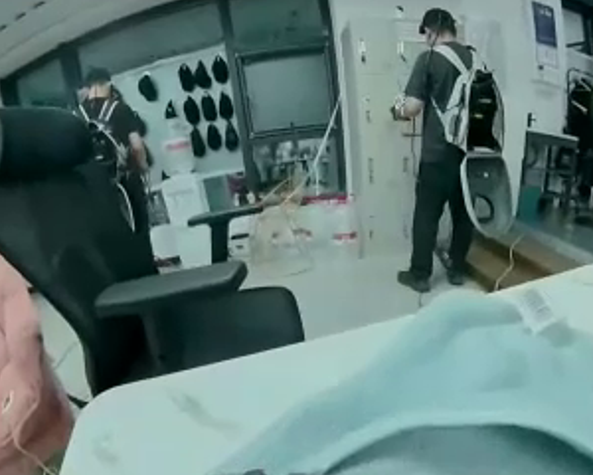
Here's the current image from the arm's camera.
### Could you estimate how far the spot at pixel (52, 408) is from the camera?
A) 0.61 m
B) 0.36 m
C) 1.04 m
A)

### How far back from the lens is the spot at pixel (206, 185)?
A) 5.49 m
B) 3.05 m
B)

### which one is more distant the spot at pixel (370, 169) or the spot at pixel (236, 167)
A) the spot at pixel (370, 169)
B) the spot at pixel (236, 167)
B)

### Out of the spot at pixel (238, 74) and the spot at pixel (74, 375), which one is the farther away?
A) the spot at pixel (238, 74)
B) the spot at pixel (74, 375)
A)

### How far does the spot at pixel (449, 145) lie from the point of view of this shot?
A) 1.66 m
B) 1.11 m
A)

### Roughly how far is the spot at pixel (238, 74) from the spot at pixel (74, 375) in the actual scene?
A) 2.83 m
B) 4.57 m
C) 7.38 m
A)

